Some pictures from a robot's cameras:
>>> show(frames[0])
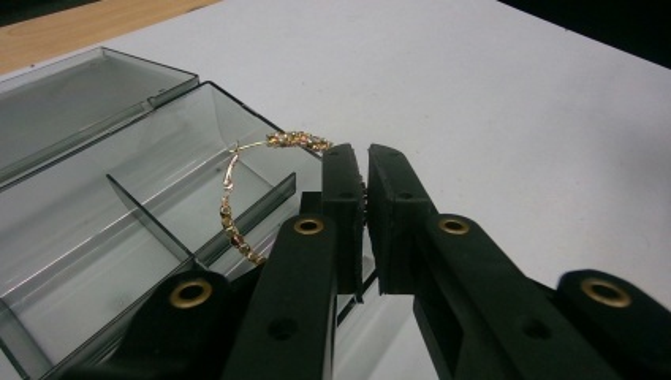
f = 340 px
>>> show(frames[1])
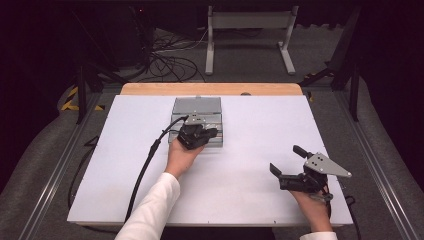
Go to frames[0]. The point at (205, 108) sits 17.9 centimetres from the camera.
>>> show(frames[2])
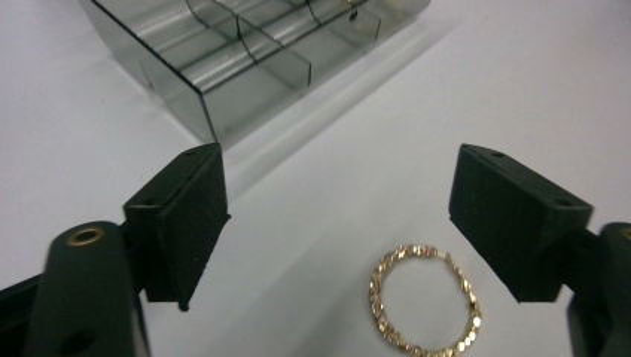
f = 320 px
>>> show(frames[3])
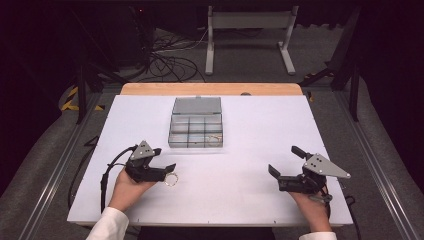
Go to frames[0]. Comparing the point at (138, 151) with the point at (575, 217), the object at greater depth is the point at (575, 217).
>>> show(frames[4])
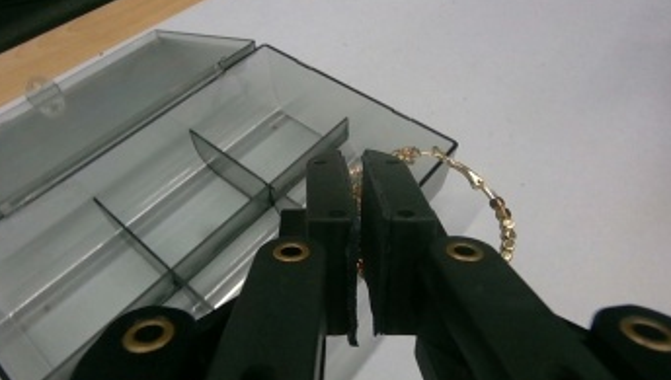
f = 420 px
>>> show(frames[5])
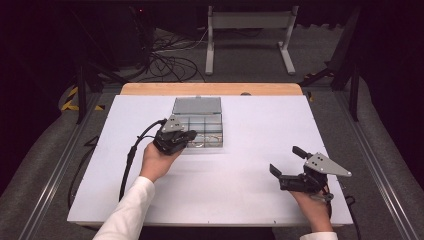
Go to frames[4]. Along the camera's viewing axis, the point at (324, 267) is 7.2 centimetres out.
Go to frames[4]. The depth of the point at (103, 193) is 20.8 centimetres.
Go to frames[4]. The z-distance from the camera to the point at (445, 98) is 28.1 centimetres.
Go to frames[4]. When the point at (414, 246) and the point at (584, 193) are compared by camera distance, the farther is the point at (584, 193).
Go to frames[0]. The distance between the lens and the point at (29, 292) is 14.4 centimetres.
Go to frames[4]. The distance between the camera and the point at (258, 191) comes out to 21.4 centimetres.
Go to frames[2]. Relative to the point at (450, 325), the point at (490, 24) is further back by 11.3 centimetres.
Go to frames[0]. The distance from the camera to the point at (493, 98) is 27.2 centimetres.
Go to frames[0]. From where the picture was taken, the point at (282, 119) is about 23.1 centimetres away.
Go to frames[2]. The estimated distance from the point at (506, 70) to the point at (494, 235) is 17.5 centimetres.
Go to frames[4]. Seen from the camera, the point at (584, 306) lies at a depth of 19.2 centimetres.
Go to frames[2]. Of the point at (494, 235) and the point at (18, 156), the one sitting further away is the point at (18, 156).
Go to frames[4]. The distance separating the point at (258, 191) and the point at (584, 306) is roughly 16.2 centimetres.
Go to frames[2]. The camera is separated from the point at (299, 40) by 14.8 centimetres.
